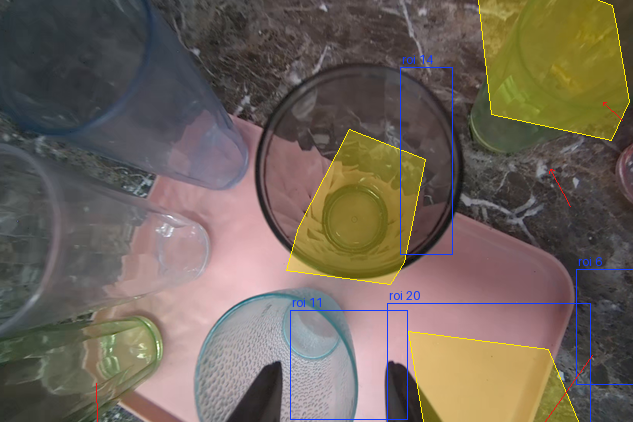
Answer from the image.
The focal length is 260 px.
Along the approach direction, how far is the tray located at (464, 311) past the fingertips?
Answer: Something like 110 mm.
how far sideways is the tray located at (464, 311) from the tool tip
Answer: Looks like 118 mm right.
